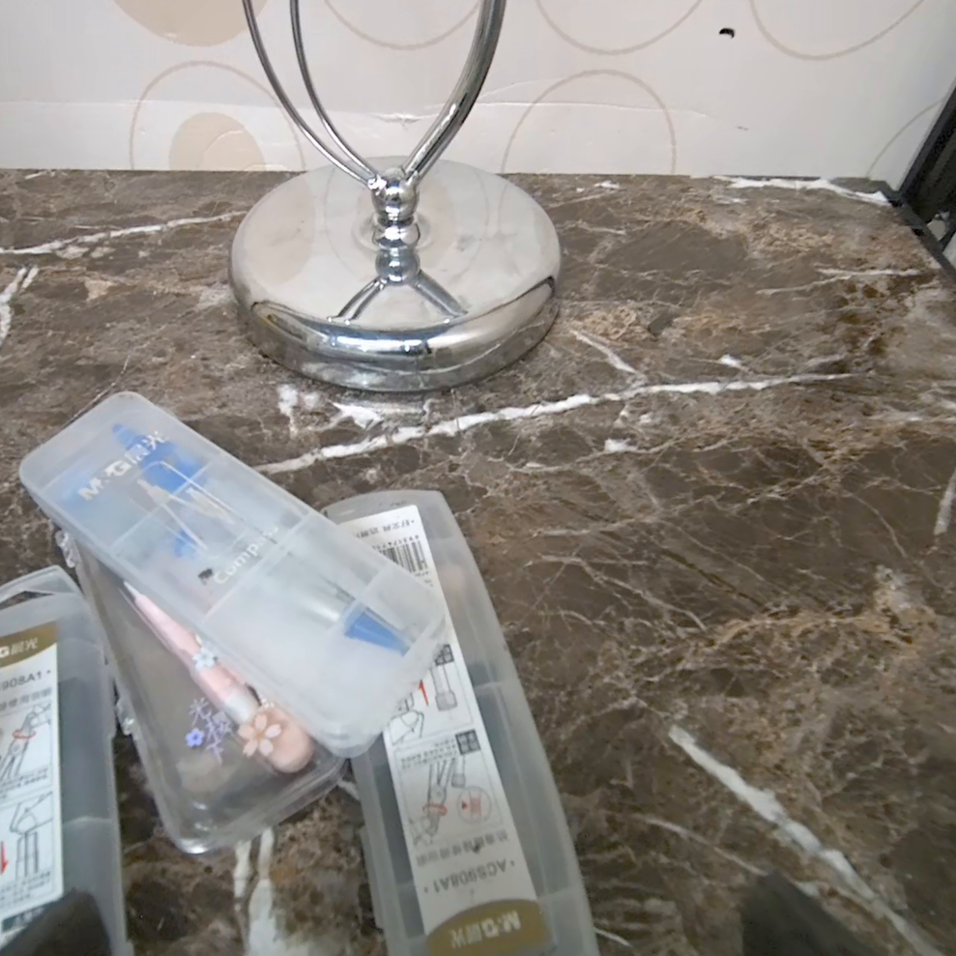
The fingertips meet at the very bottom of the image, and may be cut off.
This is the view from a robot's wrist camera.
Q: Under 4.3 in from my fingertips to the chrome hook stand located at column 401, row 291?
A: no
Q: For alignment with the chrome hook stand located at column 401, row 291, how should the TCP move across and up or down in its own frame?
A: left: 0.4 in, up: 2.3 in
